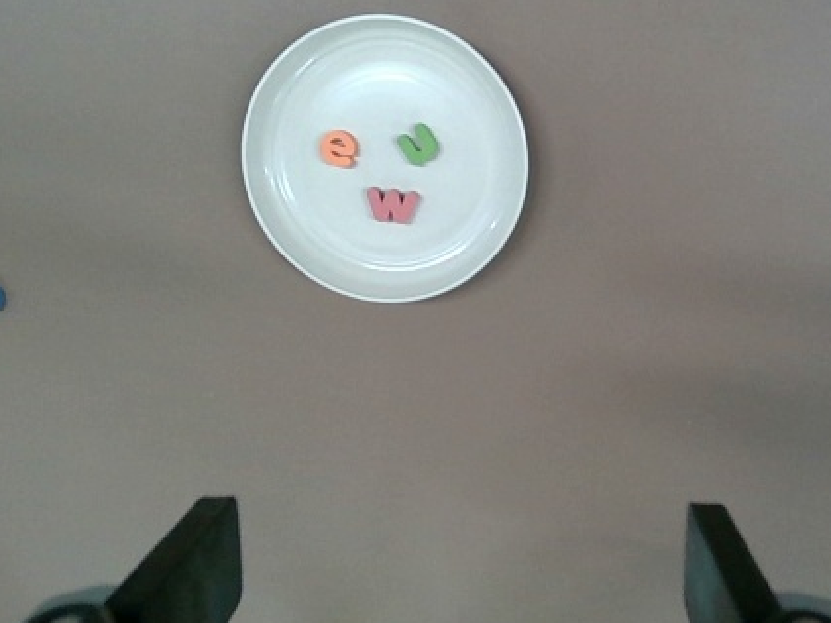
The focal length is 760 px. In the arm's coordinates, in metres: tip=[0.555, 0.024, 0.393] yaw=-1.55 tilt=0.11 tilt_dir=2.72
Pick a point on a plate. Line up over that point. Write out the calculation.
Plate: pixel (386, 142)
Going straight down, the gripper lands at: (523, 210)
Gap right in the image ~ -0.096 m
Gap up in the image ~ 0.050 m
Image right, in the arm's axes = (cos(yaw), sin(yaw)) = (cos(-1.55), sin(-1.55)) = (0.021, -1.000)
Image up, in the arm's axes = (-sin(yaw), cos(yaw)) = (1.000, 0.021)
Move = gap right * image right + gap up * image up = -0.096 * (0.021, -1.000) + 0.050 * (1.000, 0.021) = (0.048, 0.097) m
Goal = tip + move = (0.555, 0.024) + (0.048, 0.097) = (0.603, 0.121) m
Distance to move = sqrt(0.048**2 + 0.097**2) = 0.108 m
Already lined up (within 0.02 m)? 0.108 >= 0.02, so no
